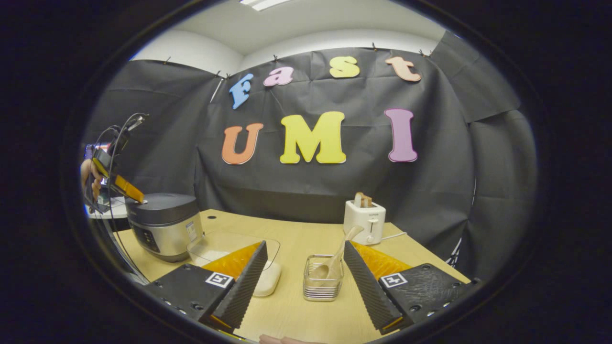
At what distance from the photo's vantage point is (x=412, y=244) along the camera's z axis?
43.0cm

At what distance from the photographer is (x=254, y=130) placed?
91.6cm

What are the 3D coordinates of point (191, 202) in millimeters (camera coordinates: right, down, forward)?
(-336, 89, 345)

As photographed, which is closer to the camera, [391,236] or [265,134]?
[391,236]

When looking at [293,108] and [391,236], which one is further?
[293,108]

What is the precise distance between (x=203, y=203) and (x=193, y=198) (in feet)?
2.308

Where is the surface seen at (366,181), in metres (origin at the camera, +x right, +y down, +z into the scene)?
(0.287, 0.033, 0.715)

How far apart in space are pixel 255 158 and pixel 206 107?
0.944 meters

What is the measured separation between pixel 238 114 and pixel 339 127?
0.755 meters

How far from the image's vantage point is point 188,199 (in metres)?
0.346

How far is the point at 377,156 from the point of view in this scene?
68.9 cm

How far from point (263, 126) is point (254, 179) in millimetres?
383

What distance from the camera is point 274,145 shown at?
2.834 feet

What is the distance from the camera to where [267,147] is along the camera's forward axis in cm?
87.4

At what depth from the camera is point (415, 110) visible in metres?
0.610

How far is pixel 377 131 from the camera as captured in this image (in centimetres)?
69.0

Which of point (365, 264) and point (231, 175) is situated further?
point (231, 175)
